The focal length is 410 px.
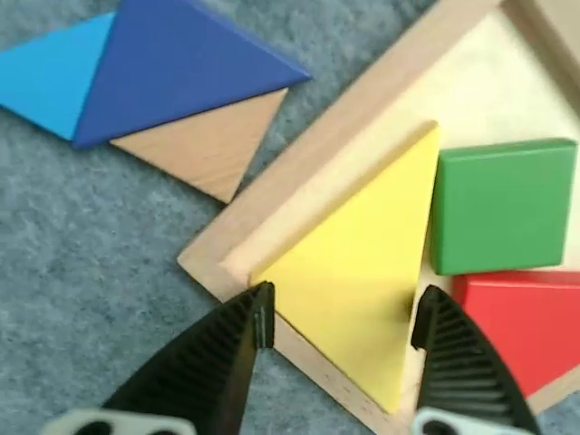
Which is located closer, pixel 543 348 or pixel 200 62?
pixel 200 62

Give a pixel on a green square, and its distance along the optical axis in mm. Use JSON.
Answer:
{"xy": [503, 204], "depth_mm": 108}

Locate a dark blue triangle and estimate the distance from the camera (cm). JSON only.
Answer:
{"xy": [173, 63], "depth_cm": 9.9}

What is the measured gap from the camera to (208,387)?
0.083 meters

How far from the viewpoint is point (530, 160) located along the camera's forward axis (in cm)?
10.3

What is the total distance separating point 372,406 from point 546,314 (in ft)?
0.202

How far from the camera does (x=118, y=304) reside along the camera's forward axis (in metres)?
0.133

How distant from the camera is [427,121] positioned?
0.363 feet

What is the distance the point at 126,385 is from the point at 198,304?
0.167 feet

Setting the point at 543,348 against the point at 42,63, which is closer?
the point at 42,63

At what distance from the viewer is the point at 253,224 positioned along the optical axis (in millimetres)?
114

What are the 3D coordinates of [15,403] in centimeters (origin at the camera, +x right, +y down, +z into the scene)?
(-10.3, 6.7, 14.7)

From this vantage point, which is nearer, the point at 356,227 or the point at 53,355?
the point at 356,227

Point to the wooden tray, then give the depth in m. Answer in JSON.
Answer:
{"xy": [299, 154], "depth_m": 0.107}

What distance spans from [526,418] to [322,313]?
0.060 m

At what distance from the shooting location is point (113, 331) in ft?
0.447

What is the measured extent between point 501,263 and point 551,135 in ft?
0.122

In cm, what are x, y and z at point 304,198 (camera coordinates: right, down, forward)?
(0.1, -0.6, 11.8)

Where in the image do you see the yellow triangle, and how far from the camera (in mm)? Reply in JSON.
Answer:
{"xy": [353, 273], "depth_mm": 118}

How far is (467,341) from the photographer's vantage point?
9.3 centimetres

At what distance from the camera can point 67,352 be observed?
139 millimetres
